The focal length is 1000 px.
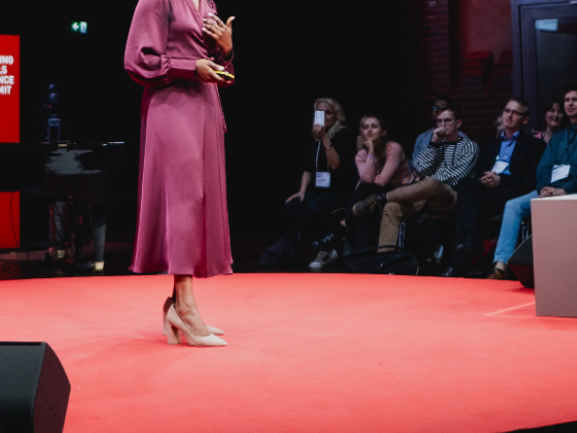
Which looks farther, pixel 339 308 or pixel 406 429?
pixel 339 308

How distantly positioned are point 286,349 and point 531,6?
643cm

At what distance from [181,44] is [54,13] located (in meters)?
6.22

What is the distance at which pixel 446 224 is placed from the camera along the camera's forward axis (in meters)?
7.08

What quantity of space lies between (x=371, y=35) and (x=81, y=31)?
2.75 m

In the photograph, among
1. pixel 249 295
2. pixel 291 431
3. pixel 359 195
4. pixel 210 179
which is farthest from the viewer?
pixel 359 195

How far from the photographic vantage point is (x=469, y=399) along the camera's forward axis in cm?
255

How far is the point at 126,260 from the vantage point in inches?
298

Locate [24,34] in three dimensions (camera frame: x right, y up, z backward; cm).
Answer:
(-236, 163, -886)

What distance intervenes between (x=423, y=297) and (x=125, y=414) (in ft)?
8.57

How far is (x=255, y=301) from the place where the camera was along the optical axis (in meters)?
4.83

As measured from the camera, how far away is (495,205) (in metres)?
6.39

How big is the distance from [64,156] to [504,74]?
4574mm

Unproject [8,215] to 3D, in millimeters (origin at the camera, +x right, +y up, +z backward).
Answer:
(-2422, 8, -8567)

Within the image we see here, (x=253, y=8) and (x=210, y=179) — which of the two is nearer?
(x=210, y=179)

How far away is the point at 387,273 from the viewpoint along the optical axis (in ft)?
20.6

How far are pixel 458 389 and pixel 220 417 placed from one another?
0.69 meters

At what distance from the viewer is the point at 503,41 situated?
366 inches

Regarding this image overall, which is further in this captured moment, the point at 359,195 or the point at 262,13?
the point at 262,13

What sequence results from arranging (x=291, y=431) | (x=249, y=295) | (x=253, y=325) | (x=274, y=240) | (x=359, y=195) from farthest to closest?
1. (x=274, y=240)
2. (x=359, y=195)
3. (x=249, y=295)
4. (x=253, y=325)
5. (x=291, y=431)

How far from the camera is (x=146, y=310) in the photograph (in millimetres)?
4500

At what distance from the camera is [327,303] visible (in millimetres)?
4700

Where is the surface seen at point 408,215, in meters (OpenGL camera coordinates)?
(0.80, 0.01, -6.67)
